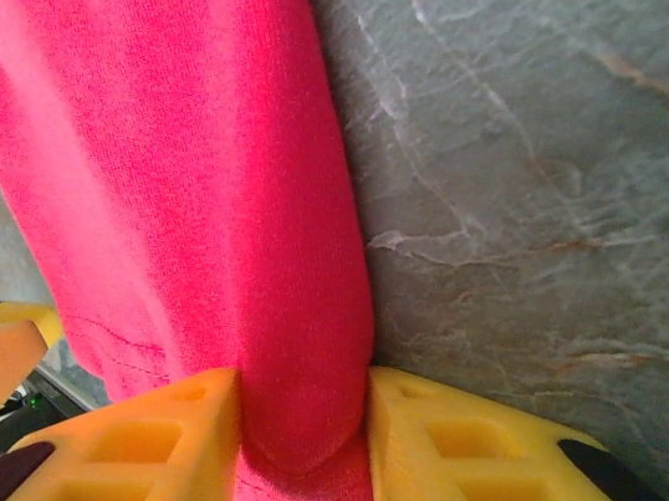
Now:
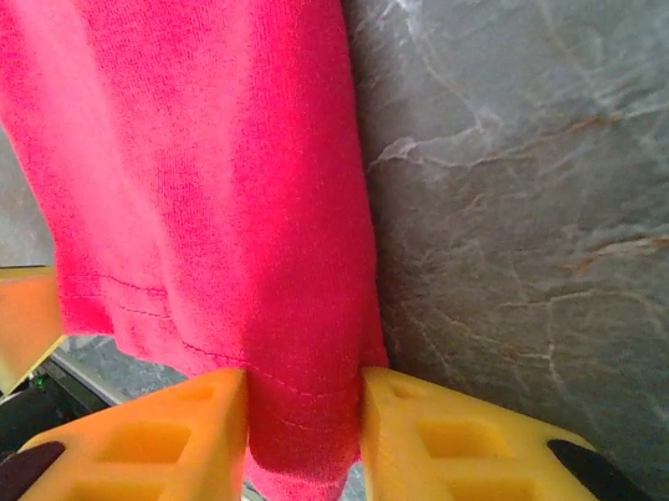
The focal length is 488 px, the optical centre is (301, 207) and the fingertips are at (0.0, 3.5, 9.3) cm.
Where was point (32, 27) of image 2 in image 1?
[21, 92]
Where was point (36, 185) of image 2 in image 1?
[28, 229]
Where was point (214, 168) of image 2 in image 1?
[207, 253]
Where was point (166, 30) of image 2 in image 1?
[159, 123]
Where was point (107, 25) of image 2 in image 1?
[101, 116]
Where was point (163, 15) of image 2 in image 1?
[156, 110]
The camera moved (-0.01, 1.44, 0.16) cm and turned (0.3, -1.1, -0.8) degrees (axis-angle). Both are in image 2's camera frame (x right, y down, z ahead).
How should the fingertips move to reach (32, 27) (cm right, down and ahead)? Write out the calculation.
In image 1: (21, 92)
Lens distortion: small
Corrected for the turn = (21, 92) rotated by (-0.3, 1.1, 0.8) degrees = (35, 92)
Disparity in y = 92 − 27 = 65 px
Pixels from centre = 92 − 207 = -115 px
Depth = (focal length × move down − pixels from centre × move ahead) / disparity = (488 × 1.44 − (-115) × 0.16) / 65 = (702.72 − (-18.4)) / 65 = 721.12 / 65 = 11.1 cm
Right of the camera = (x − centre x) × depth / focal length = (32 − 301) × 11.1 / 488 = -6.1 cm
Down from the camera = (y − centre y) × depth / focal length = (27 − 207) × 11.1 / 488 = -4.1 cm
Offset = (right, down, depth) − fingertips = (-6.1, -4.1, 11.1) − (0.0, 3.5, 9.3) = (-6.1, -7.6, 1.8) cm
Between the fingers? no
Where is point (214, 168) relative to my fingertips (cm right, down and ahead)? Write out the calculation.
In image 1: (207, 253)
Lens distortion: small
Corrected for the turn = (207, 253) rotated by (-0.3, 1.1, 0.8) degrees = (216, 254)
Disparity in y = 254 − 168 = 86 px
Pixels from centre = 254 − 207 = 47 px
Depth = (focal length × move down − pixels from centre × move ahead) / disparity = (488 × 1.44 − 47 × 0.16) / 86 = (702.72 − 7.52) / 86 = 695.2 / 86 = 8.1 cm
Right of the camera = (x − centre x) × depth / focal length = (214 − 301) × 8.1 / 488 = -1.4 cm
Down from the camera = (y − centre y) × depth / focal length = (168 − 207) × 8.1 / 488 = -0.6 cm
Offset = (right, down, depth) − fingertips = (-1.4, -0.6, 8.1) − (0.0, 3.5, 9.3) = (-1.4, -4.1, -1.2) cm
Between the fingers? no
